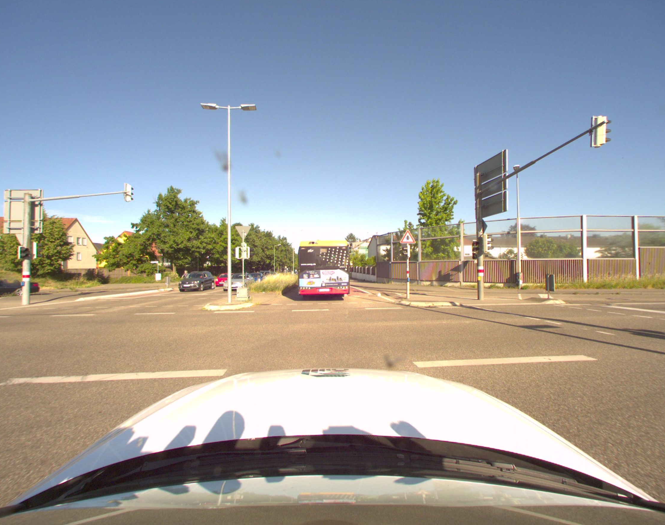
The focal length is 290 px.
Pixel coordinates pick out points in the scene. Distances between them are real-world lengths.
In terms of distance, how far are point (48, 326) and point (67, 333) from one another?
1.88 metres

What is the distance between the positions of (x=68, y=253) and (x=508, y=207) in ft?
121

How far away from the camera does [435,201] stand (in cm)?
2806

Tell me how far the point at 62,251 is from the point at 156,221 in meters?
15.0

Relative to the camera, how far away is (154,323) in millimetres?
8929

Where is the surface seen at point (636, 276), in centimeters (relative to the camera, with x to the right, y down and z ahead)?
(2170, 101, 2158)

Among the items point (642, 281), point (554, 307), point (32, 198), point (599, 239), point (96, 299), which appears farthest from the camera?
point (599, 239)

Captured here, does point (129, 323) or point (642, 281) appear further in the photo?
point (642, 281)

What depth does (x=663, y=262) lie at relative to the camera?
71.7 ft

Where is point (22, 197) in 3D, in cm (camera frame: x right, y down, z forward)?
(-1625, -335, 1442)

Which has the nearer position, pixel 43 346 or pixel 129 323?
pixel 43 346

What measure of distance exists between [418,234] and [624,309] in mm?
17323

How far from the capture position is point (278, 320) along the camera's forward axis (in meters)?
9.06

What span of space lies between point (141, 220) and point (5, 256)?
1538 centimetres

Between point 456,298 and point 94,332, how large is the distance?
15.2 metres

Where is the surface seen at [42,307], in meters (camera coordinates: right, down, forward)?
(-14.09, 2.18, 13.50)

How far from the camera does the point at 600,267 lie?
21266 millimetres

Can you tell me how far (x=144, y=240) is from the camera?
38.7 meters

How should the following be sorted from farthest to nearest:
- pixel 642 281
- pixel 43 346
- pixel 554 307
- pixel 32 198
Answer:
pixel 642 281, pixel 32 198, pixel 554 307, pixel 43 346

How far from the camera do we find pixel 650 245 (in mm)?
21954

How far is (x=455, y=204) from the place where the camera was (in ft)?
96.4

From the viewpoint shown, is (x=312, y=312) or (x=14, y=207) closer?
(x=312, y=312)

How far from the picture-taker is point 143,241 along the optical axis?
3660 cm
